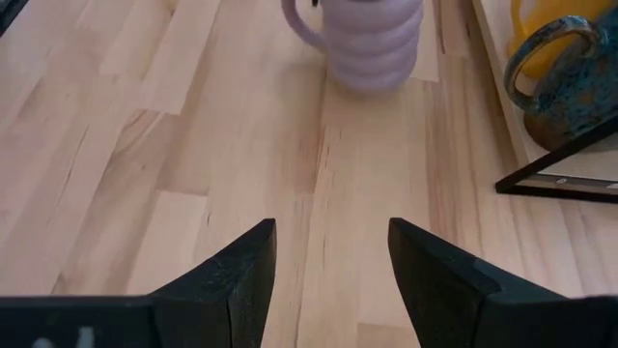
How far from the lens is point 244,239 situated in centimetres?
8.7

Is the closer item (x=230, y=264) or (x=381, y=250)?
(x=230, y=264)

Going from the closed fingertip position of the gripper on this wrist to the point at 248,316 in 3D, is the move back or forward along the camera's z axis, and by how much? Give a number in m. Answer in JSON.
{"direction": "back", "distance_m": 0.037}

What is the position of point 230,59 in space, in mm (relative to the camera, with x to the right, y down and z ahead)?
(-84, -127, 341)

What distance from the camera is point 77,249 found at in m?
0.241

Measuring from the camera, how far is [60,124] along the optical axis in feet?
0.926

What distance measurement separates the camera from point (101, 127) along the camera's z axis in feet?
0.941

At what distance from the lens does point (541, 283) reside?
0.928 feet

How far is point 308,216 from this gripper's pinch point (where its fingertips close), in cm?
17.1

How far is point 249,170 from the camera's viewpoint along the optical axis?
11.40 inches

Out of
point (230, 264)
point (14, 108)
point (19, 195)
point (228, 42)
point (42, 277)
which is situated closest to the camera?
point (230, 264)

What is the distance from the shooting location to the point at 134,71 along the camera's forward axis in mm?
317

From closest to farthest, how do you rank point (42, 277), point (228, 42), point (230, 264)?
1. point (230, 264)
2. point (42, 277)
3. point (228, 42)

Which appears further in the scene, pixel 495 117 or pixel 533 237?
pixel 495 117

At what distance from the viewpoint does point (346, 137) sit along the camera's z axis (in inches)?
12.58

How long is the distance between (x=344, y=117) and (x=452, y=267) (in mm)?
273

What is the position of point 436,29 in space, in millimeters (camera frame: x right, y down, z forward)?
(172, -194, 411)

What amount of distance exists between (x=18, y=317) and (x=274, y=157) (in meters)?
0.267

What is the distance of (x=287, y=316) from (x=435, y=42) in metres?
0.369

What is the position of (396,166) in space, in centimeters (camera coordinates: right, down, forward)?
(8.9, -0.9, 31.4)

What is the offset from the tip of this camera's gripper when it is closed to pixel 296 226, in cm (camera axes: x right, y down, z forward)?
(-1.9, 2.5, 16.4)

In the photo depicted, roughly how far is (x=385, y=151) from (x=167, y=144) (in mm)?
211

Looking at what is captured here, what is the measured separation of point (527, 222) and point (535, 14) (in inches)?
7.87

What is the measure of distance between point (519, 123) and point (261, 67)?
26.8 centimetres

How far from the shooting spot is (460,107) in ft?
1.177

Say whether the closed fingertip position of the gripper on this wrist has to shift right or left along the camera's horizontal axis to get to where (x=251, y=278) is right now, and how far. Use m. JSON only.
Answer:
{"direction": "left", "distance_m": 0.023}

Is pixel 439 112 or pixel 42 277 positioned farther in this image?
pixel 439 112
